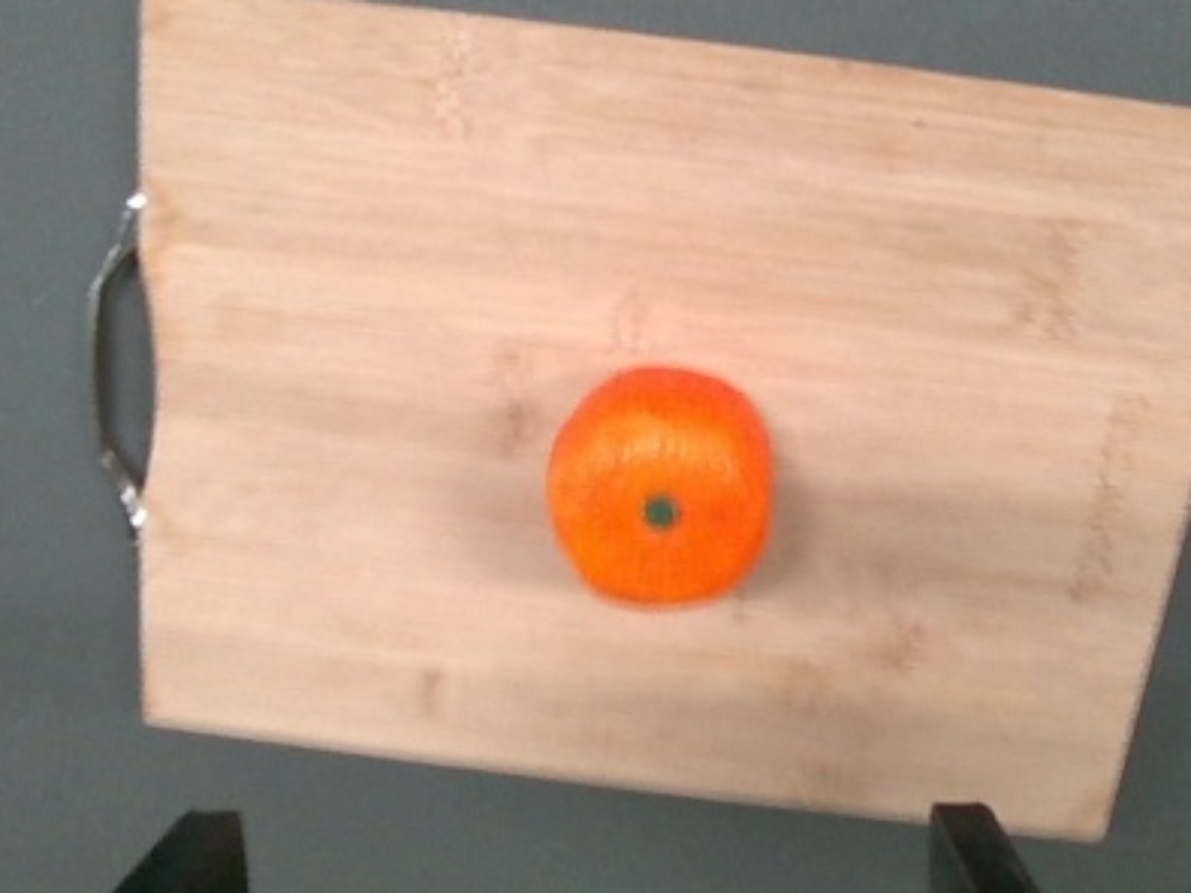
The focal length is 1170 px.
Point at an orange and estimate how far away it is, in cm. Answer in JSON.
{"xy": [661, 460], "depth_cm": 31.0}
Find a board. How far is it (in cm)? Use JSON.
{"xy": [426, 218], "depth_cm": 35.0}
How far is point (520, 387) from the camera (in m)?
0.363
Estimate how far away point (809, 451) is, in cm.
36.4
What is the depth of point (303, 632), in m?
0.386
